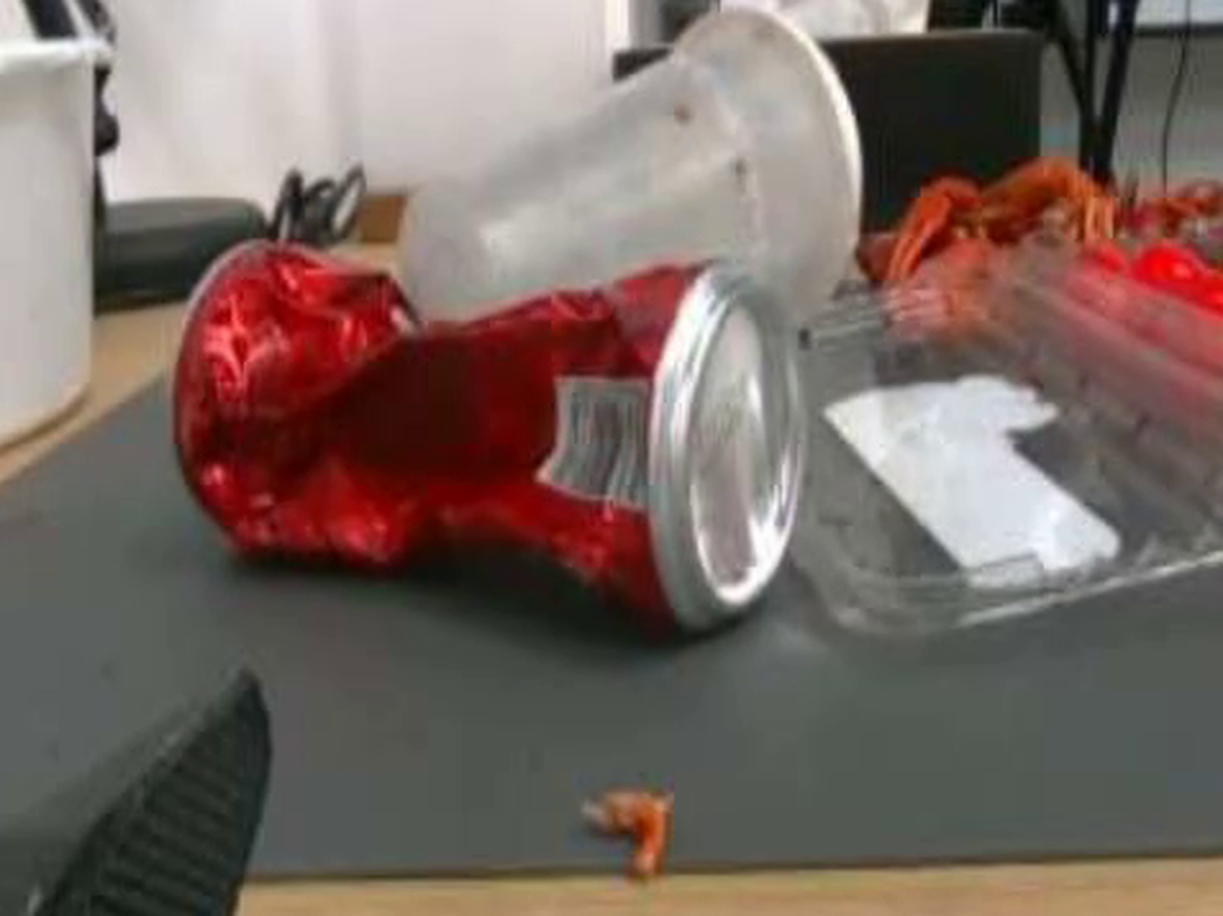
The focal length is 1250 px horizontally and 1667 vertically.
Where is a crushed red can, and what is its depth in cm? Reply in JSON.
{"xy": [611, 427], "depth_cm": 23.9}
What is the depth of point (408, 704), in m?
0.226
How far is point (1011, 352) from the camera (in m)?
0.369
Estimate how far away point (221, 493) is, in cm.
28.0
